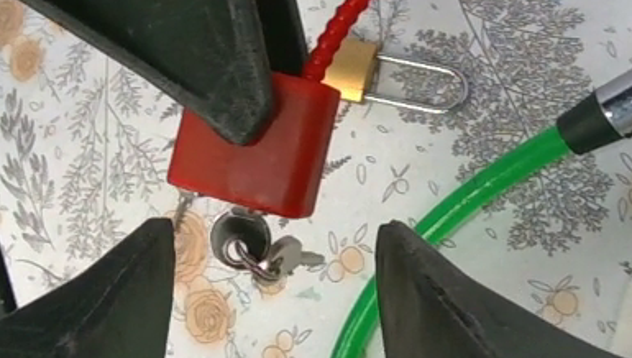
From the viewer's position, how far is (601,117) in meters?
0.263

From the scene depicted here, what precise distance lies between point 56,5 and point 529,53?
0.230m

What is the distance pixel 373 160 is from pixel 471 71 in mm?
62

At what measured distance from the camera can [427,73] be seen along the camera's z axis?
339mm

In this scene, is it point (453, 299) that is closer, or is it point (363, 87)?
point (453, 299)

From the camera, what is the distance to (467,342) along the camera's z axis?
8.5 centimetres

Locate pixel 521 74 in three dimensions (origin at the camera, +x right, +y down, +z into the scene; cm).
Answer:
(9.2, -4.7, 32.2)

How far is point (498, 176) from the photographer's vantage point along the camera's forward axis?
29.3cm

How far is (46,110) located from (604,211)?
1.050 feet

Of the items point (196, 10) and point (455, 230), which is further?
point (455, 230)

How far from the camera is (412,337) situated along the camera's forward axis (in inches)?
4.35

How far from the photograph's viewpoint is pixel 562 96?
1.031 feet

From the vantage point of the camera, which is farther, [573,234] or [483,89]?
[483,89]

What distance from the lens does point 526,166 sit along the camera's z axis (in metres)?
0.288

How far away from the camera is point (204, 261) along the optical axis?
0.370 meters

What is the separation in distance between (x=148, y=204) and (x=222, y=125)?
0.250 m

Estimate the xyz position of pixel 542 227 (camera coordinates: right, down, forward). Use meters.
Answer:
(0.096, 0.020, 0.308)

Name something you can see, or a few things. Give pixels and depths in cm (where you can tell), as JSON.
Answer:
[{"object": "small brass padlock", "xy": [381, 82], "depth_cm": 34.7}, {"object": "key", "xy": [263, 252]}]
